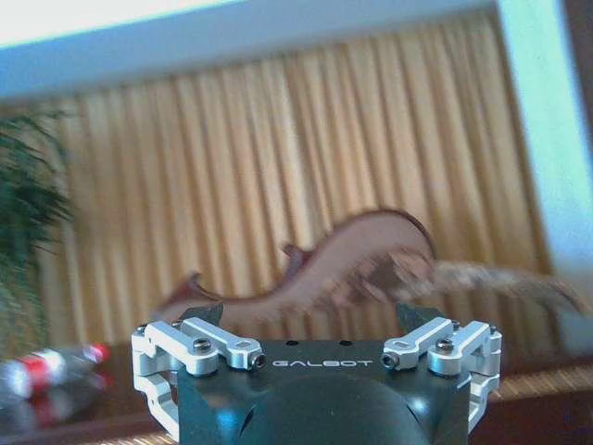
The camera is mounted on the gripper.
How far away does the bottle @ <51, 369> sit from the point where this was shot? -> 63.2 cm
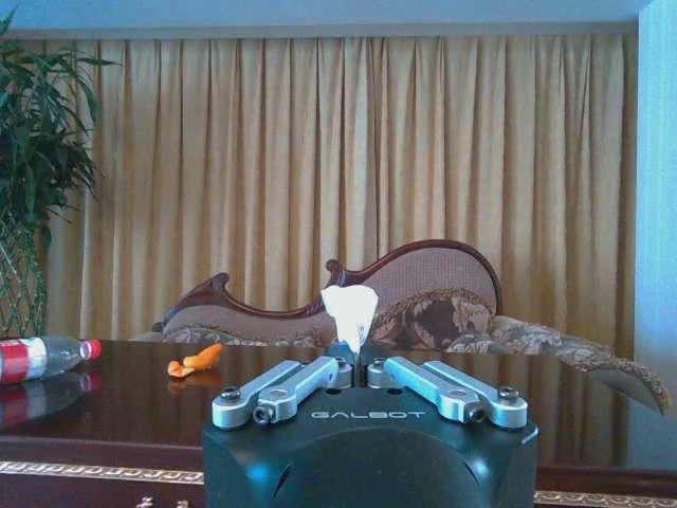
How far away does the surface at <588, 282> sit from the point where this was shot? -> 251.9 cm
